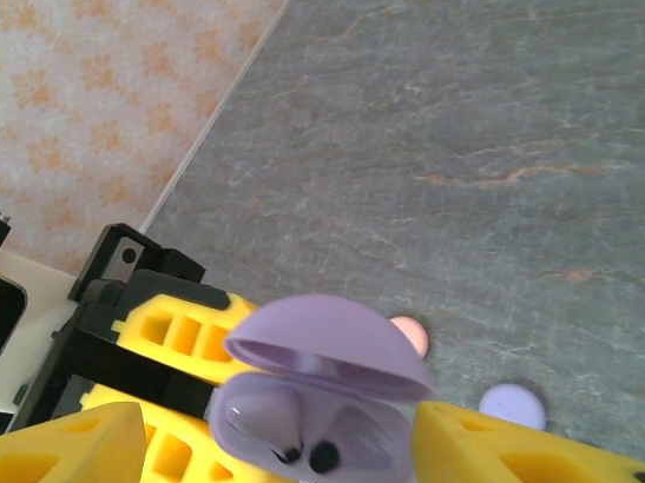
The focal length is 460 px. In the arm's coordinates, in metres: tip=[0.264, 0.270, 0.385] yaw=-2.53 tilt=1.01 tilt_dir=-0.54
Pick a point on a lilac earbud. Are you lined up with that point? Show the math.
Lilac earbud: pixel (267, 417)
Where the gripper would land if lowered vertically: (304, 424)
Error right in the image ≈ -0.008 m
Error up in the image ≈ 0.002 m
Image right, in the arm's axes = (cos(yaw), sin(yaw)) = (cos(-2.53), sin(-2.53)) = (-0.819, -0.574)
Image up, in the arm's axes = (-sin(yaw), cos(yaw)) = (0.574, -0.819)
Move = error right · image right + error up · image up = -0.008 · (-0.819, -0.574) + 0.002 · (0.574, -0.819) = (0.008, 0.003) m
Target = tip + move = (0.264, 0.270) + (0.008, 0.003) = (0.272, 0.273) m
Length of the move = √(0.008² + 0.003²) = 0.009 m
Lined up (within 0.02 m)? 0.009 < 0.02, so yes
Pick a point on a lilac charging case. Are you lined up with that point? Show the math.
Lilac charging case: pixel (327, 349)
Where the gripper would land if lowered vertically: (304, 424)
Error right in the image ≈ 0.010 m
Error up in the image ≈ 0.014 m
Image right, in the arm's axes = (cos(yaw), sin(yaw)) = (cos(-2.53), sin(-2.53)) = (-0.819, -0.574)
Image up, in the arm's axes = (-sin(yaw), cos(yaw)) = (0.574, -0.819)
Move = error right · image right + error up · image up = 0.010 · (-0.819, -0.574) + 0.014 · (0.574, -0.819) = (0.000, -0.017) m
Target = tip + move = (0.264, 0.270) + (0.000, -0.017) = (0.264, 0.253) m
Length of the move = √(0.000² + (-0.017)²) = 0.017 m
Lined up (within 0.02 m)? 0.017 < 0.02, so yes
